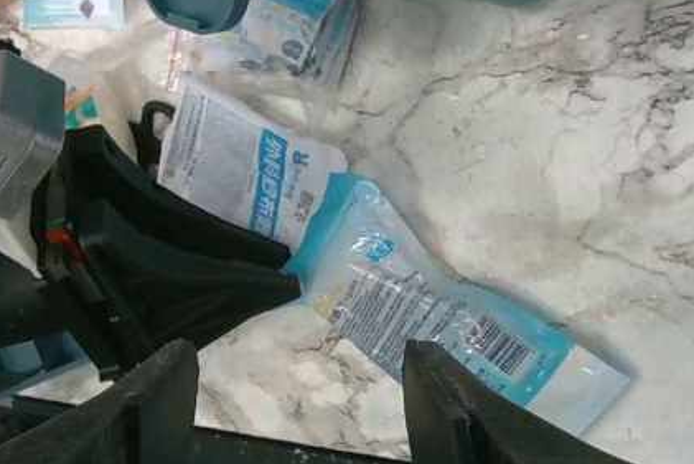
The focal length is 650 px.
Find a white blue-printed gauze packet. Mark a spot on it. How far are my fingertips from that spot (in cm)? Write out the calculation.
Where the fingertips would meet: pixel (299, 352), depth ≈ 14.9 cm
White blue-printed gauze packet: pixel (371, 281), depth ≈ 31.3 cm
Ahead = object depth - fingertip depth = 31.3 - 14.9 = 16.4 cm
Right of the fingertips ≈ 2.7 cm
Down from the fingertips ≈ -1.4 cm
Straight-line distance = √(ahead² + right² + down²) = √(16.4² + 2.7² + (-1.4)²) = 16.7 cm
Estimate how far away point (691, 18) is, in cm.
24.4
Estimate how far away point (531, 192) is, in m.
0.291
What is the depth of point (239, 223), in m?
0.366
